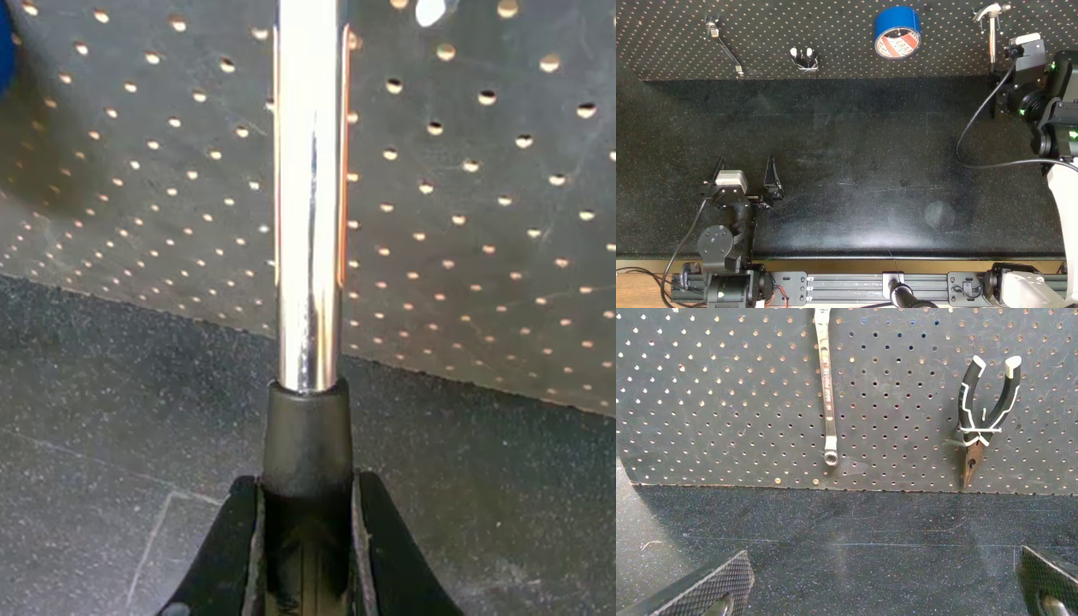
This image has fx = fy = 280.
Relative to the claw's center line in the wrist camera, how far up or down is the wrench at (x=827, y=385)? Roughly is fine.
14 mm up
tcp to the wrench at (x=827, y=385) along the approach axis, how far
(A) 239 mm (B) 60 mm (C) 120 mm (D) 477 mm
(A)
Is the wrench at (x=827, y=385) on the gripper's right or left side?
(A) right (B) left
(B)
